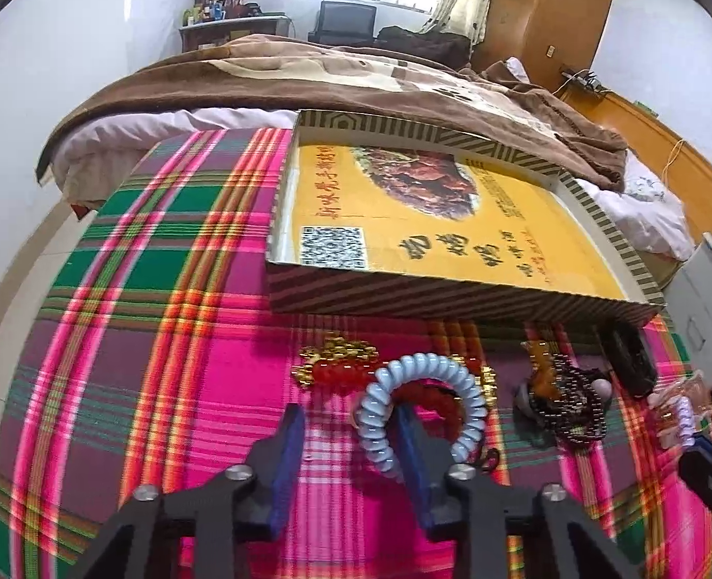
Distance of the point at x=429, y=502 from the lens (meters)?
About 0.065 m.
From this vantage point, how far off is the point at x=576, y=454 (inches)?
It's about 4.9 in away.
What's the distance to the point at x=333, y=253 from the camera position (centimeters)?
18.9 cm.
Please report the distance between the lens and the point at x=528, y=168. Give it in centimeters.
The camera is 33.4 cm from the point at x=528, y=168.
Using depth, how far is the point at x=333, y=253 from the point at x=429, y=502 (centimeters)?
14.8 cm
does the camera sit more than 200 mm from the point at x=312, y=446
nope
